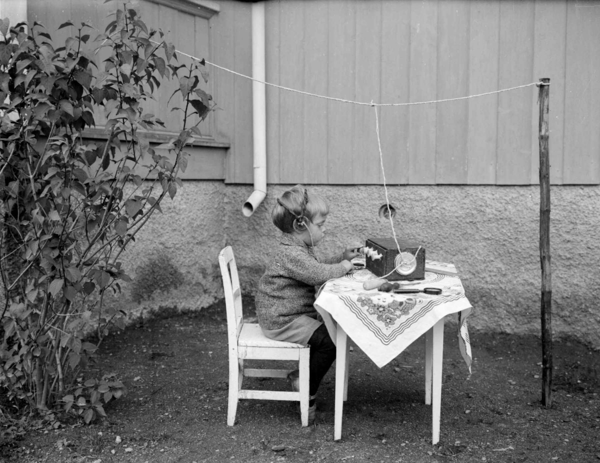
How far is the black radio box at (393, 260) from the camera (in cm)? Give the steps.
Opposite edges: (365, 259), (425, 259)
True span ≈ 29.2 cm
Span in the image = 425 - 365 = 60 px
Focal length ≈ 600 px
Distance = focal length · true span / span in the image = 600 · 29.2 / 60 = 292.0 cm
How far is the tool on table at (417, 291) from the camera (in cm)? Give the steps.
Opposite edges: (393, 290), (442, 291)
True span ≈ 22.2 cm
Span in the image = √((442 - 393)² + (291 - 290)²) = 49 px
Distance = focal length · true span / span in the image = 600 · 22.2 / 49 = 271.8 cm
